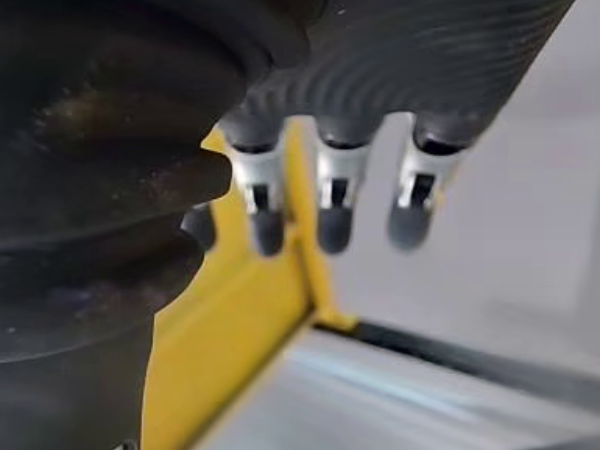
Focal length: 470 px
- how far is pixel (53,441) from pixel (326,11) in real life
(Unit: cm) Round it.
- 7 cm.
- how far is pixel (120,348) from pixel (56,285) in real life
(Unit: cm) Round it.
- 2 cm.
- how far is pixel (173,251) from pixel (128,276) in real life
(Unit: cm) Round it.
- 1 cm.
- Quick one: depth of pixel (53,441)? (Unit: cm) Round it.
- 6 cm.
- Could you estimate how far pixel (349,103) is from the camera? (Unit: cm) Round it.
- 10 cm.
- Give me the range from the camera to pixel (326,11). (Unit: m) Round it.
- 0.07 m.
